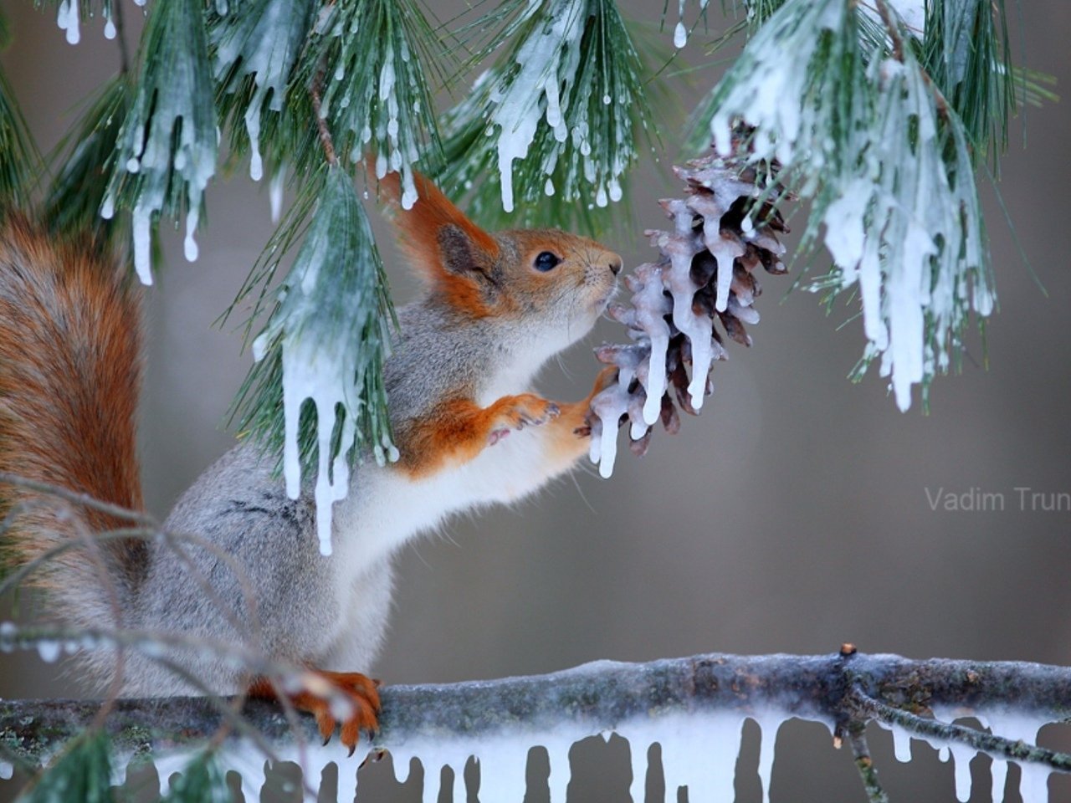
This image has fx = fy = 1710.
- the pine cone measured width (millimetres): 39
- longest extent of the pine cone (millimetres): 108
- depth reading for the pine cone (millimetres): 502
